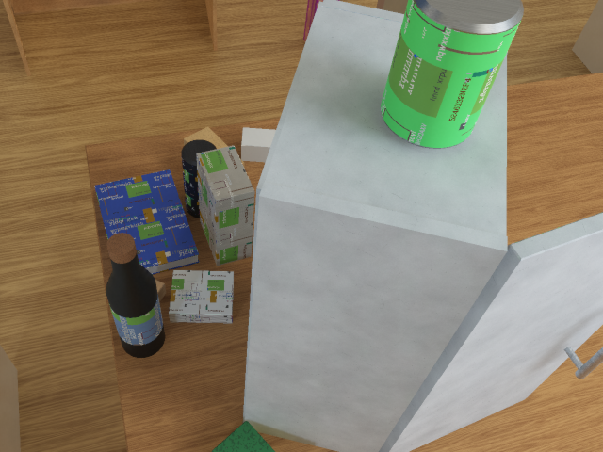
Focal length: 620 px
Prompt: How far away from the viewer does the can @ (446, 67) sit?
Response: 40.3 cm.

Prompt: i need the depth for the box @ (202, 297)
Response: 88.2 cm.

Prompt: From this vantage point, how far off is the bottle @ (134, 299)?
Response: 73.1 cm.

Prompt: i need the depth for the book @ (149, 219)
Response: 96.0 cm.

Prompt: For this image, determine the depth of pixel (114, 229).
Response: 94.3 cm.

Prompt: checking depth order, pixel (317, 80) or pixel (465, 51) nearer the camera?
Response: Pixel (465, 51).

